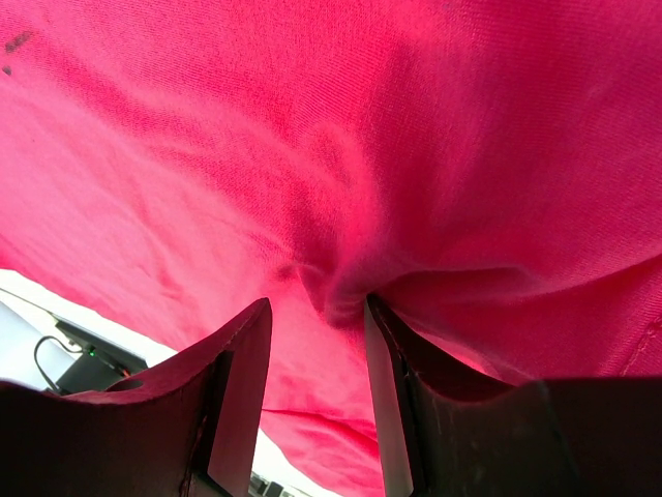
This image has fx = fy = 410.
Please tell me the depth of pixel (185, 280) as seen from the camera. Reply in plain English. The camera is separated from pixel (185, 280) by 22.1 centimetres.
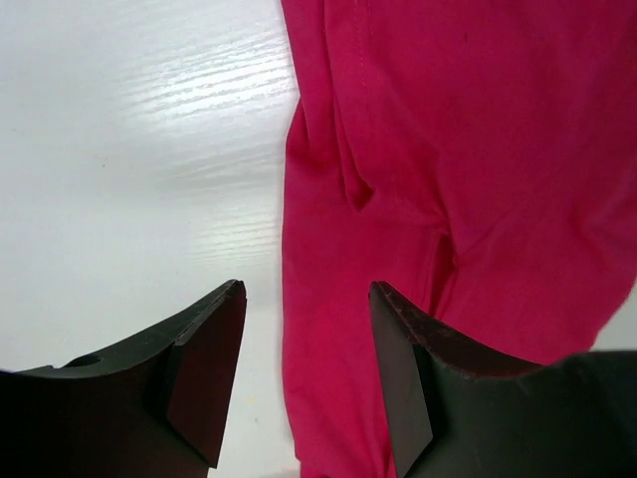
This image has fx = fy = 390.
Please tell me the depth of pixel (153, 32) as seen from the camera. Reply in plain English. The camera is separated from pixel (153, 32) by 19.1 centimetres.
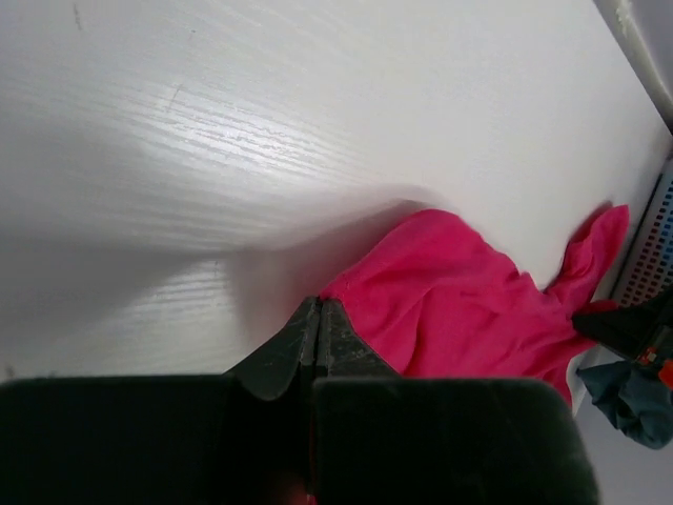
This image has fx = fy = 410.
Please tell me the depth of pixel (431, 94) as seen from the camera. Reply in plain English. The camera is separated from pixel (431, 94) by 20.2 centimetres.
